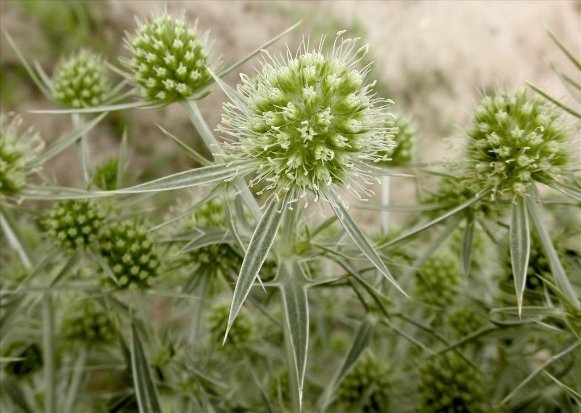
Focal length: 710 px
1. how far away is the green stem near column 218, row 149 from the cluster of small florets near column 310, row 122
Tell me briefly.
~0.5 inches
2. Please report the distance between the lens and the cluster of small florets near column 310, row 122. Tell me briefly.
3.2 inches from the camera.
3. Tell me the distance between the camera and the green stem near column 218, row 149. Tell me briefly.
Approximately 3.4 inches.
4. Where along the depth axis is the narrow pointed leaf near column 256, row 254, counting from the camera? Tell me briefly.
About 3.0 inches.
